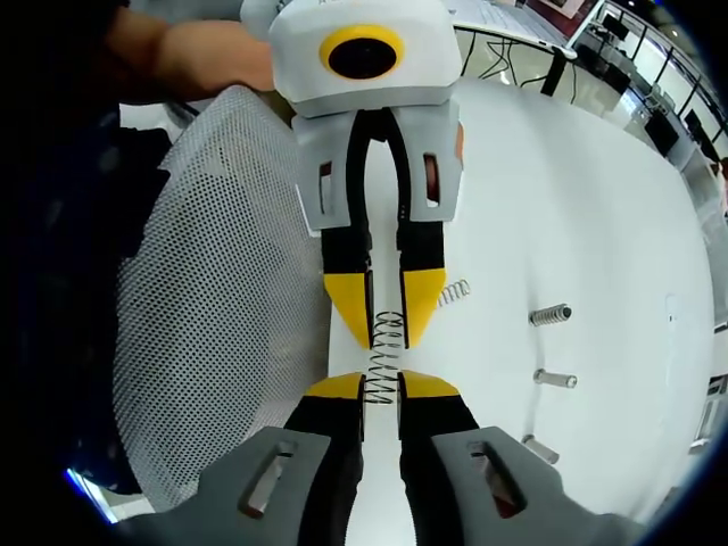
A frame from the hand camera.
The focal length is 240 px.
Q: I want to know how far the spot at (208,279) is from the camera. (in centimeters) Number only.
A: 15
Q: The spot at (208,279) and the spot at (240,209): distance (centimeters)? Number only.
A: 6
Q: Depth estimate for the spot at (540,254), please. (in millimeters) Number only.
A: 221
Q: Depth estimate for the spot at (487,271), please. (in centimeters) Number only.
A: 22
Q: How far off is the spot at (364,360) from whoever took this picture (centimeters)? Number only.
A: 21
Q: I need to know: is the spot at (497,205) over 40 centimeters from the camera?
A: no
